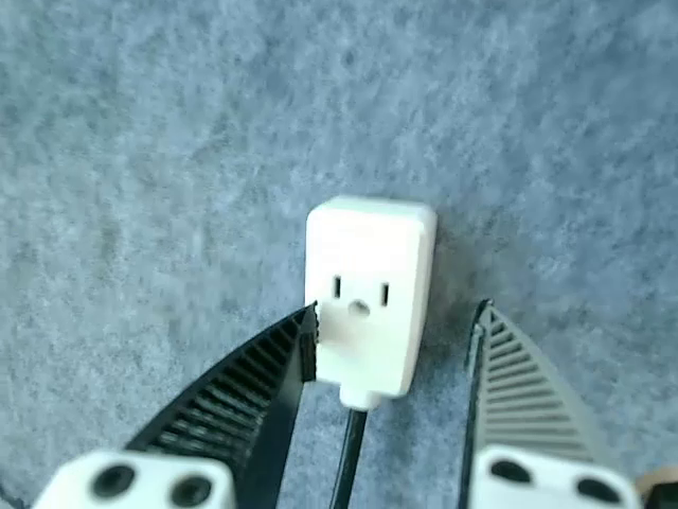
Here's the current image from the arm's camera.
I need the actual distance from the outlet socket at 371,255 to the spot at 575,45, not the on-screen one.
Just about 2.5 inches.
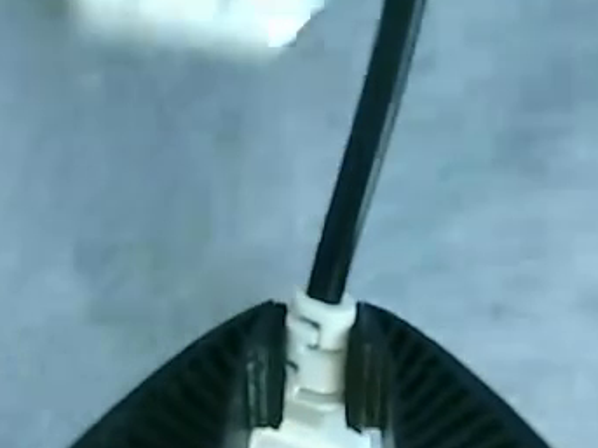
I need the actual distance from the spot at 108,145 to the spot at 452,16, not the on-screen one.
Just about 2.3 inches.
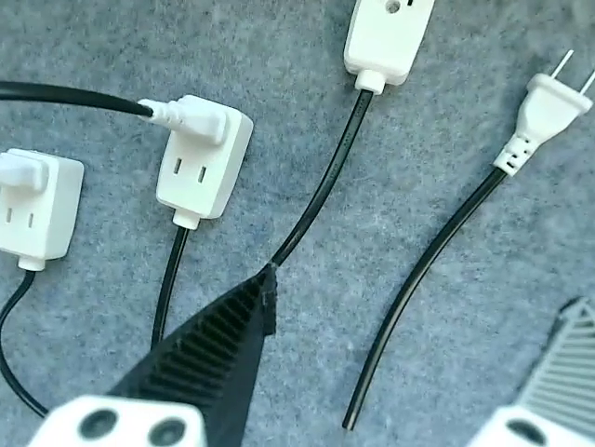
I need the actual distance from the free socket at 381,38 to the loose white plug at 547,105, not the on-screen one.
Just about 2.7 inches.
